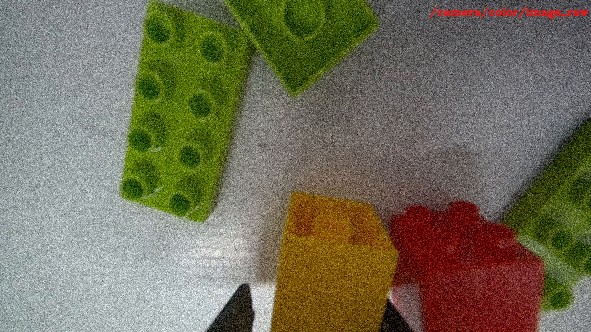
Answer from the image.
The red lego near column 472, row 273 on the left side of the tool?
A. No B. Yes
A. No
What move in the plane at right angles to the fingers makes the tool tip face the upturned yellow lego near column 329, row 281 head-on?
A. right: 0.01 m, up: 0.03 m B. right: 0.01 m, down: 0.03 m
A. right: 0.01 m, up: 0.03 m
